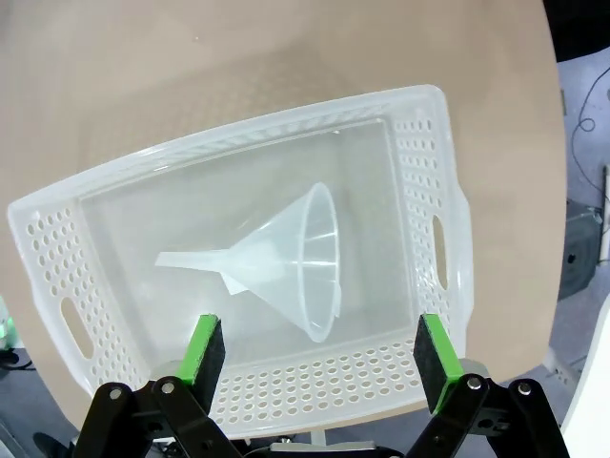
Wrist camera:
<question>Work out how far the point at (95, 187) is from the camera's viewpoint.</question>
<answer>Looks like 239 millimetres.</answer>
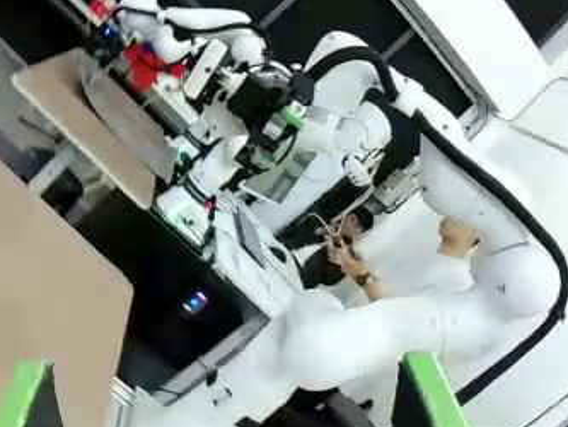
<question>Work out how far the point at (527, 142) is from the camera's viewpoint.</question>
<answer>Looks like 4427 millimetres.</answer>
